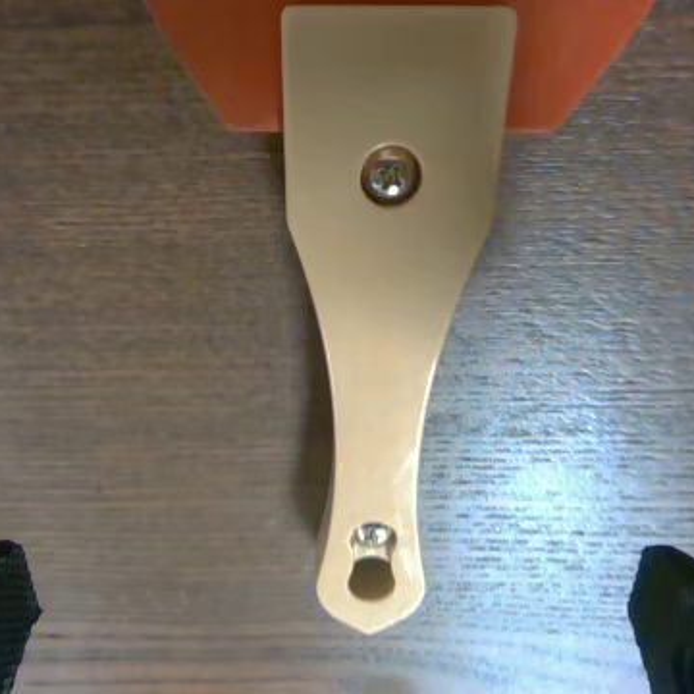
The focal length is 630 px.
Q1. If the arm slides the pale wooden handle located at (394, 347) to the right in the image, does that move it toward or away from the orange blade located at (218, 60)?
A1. Away from

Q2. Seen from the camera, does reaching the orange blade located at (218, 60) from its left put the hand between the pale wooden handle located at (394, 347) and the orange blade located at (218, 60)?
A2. No

